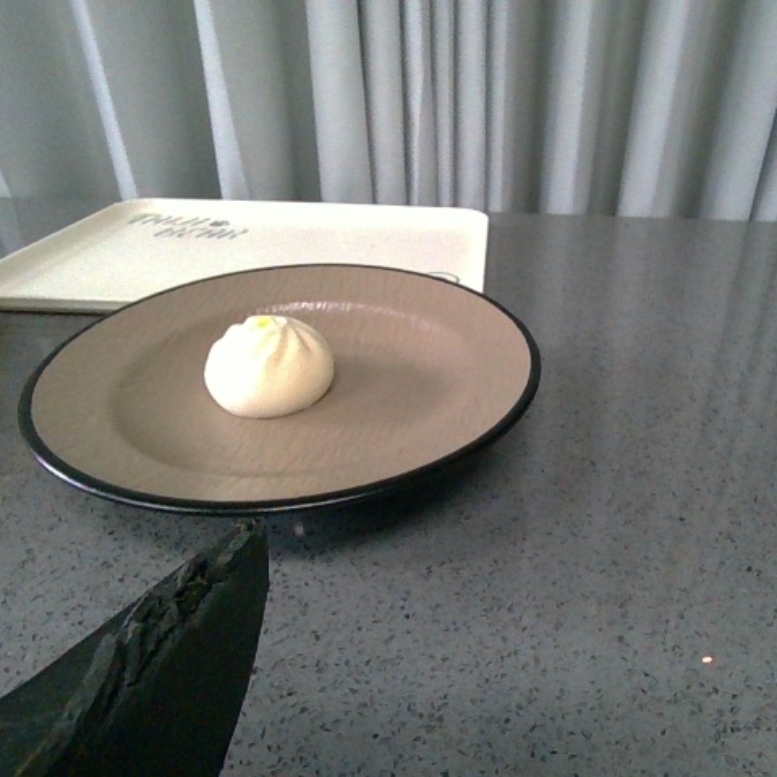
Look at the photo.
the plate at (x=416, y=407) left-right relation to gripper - Left
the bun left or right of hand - Left
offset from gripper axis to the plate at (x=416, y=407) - Left by 1.2 inches / down by 3.6 inches
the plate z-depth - 12.3 inches
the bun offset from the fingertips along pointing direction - 7.2 inches
